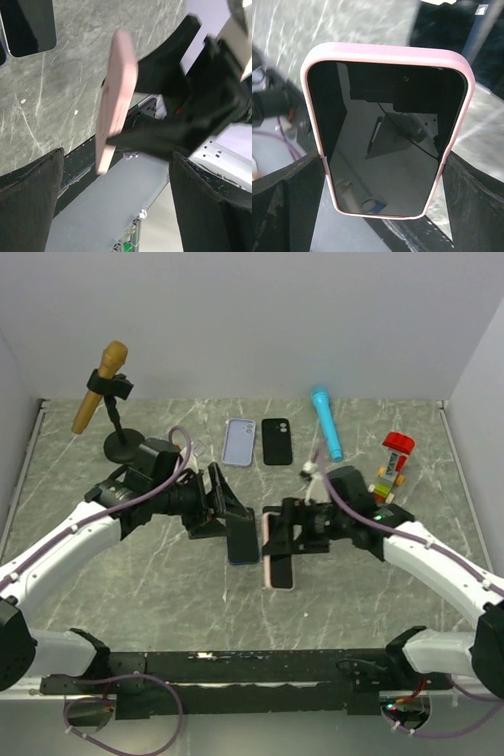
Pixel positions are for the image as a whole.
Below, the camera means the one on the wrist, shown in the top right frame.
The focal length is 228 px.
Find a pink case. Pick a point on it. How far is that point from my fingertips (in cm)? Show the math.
Where the fingertips would meet: pixel (384, 153), depth ~ 14.9 cm
Pink case: pixel (387, 52), depth ~ 9.2 cm
Forward = object depth - fingertip depth = 9.2 - 14.9 = -5.7 cm
Right of the fingertips ~ 0.3 cm
Down from the fingertips ~ -4.8 cm
Straight-line distance = sqrt(forward**2 + right**2 + down**2) = sqrt((-5.7)**2 + 0.3**2 + (-4.8)**2) = 7.5 cm
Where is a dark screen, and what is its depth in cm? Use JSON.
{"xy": [387, 131], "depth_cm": 12.0}
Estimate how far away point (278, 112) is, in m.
0.478
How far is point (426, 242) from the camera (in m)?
0.326
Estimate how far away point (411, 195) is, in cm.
15.0
